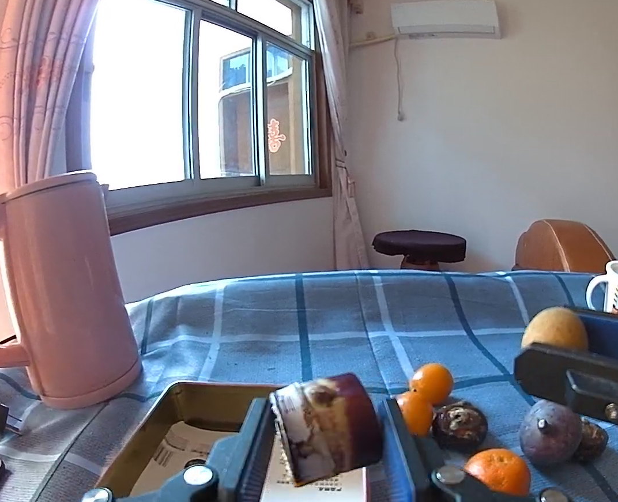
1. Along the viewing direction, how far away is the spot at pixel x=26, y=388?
~292 millimeters
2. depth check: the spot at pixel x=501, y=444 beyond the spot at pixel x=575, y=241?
nope
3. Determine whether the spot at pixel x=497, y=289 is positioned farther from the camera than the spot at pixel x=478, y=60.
nope
